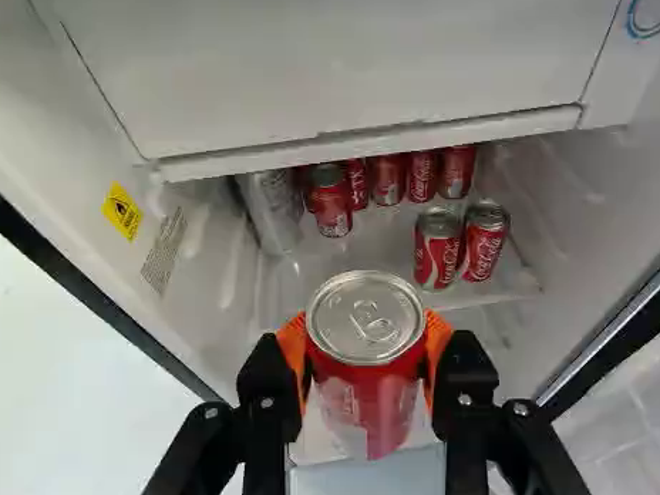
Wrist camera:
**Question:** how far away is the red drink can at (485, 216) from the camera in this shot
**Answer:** Approx. 39.1 centimetres

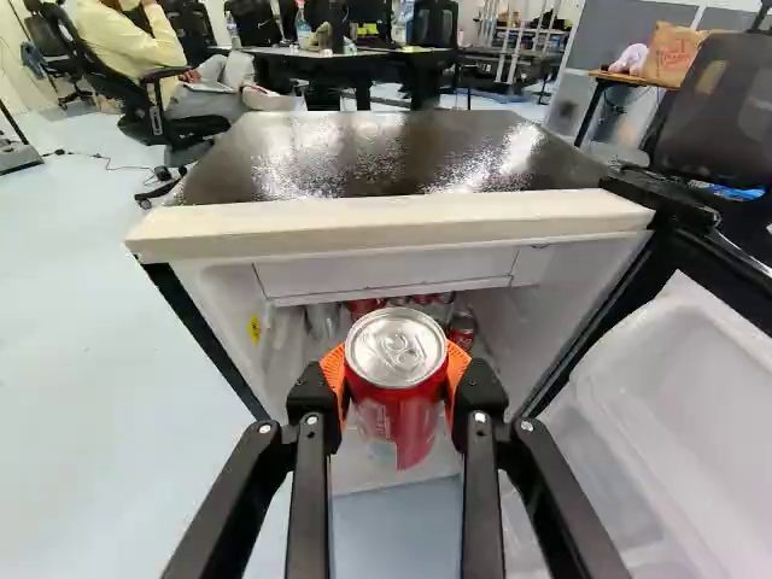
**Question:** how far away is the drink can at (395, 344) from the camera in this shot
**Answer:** Approx. 15.6 centimetres

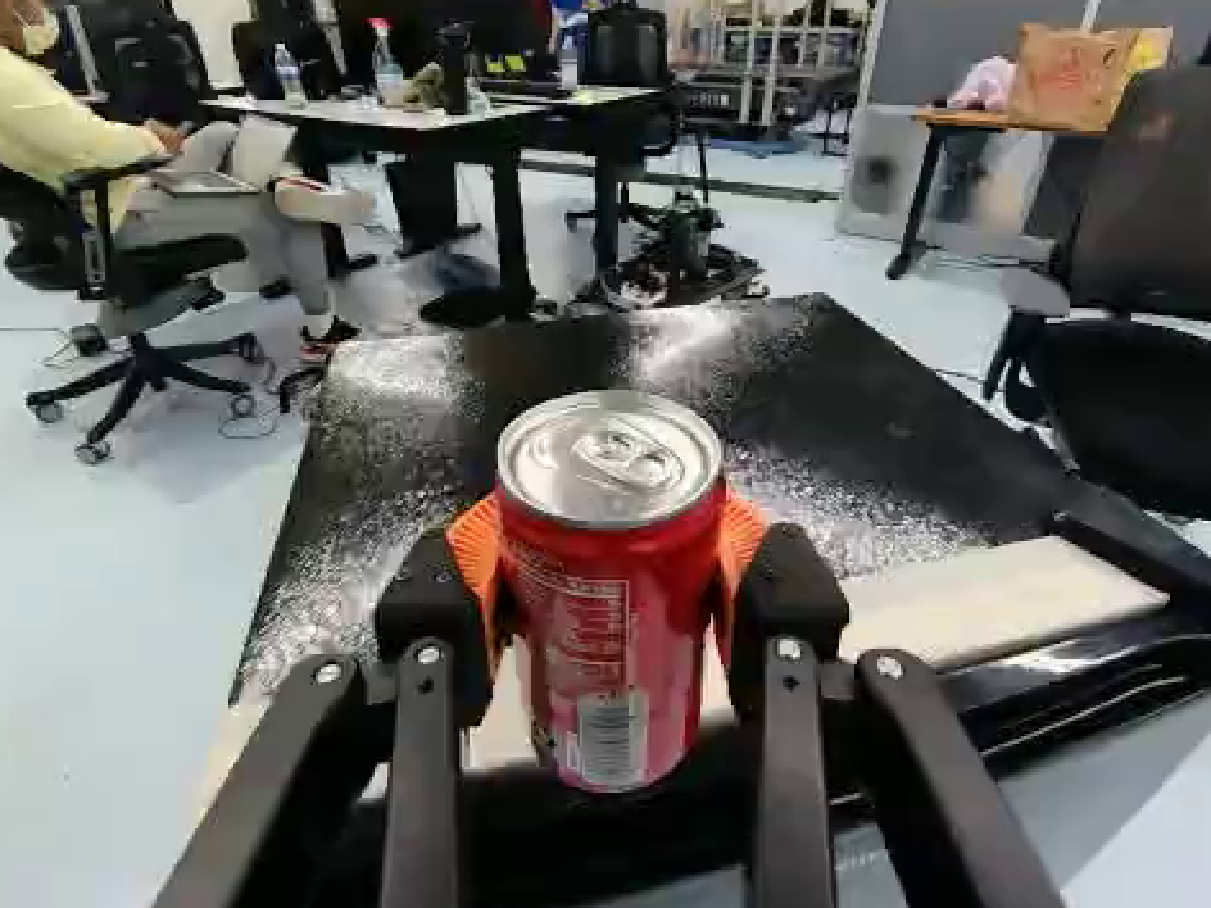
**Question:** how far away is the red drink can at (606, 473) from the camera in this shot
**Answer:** Approx. 14.3 centimetres

